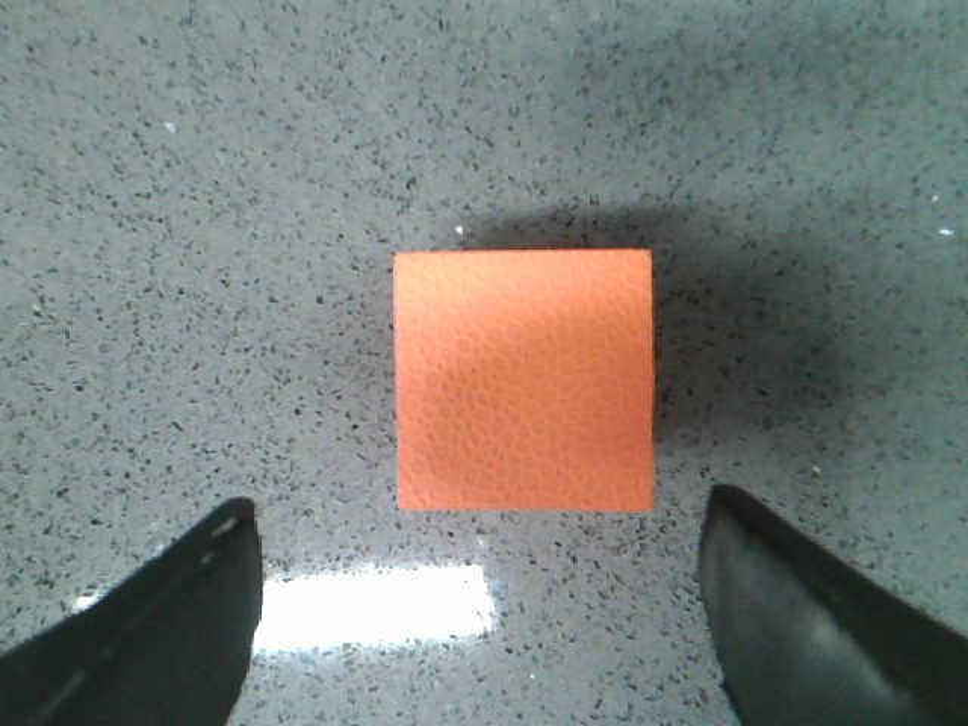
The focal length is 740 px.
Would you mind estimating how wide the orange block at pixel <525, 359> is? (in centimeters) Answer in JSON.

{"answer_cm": 5.9}

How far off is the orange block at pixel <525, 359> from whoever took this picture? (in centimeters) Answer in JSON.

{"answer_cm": 17.2}

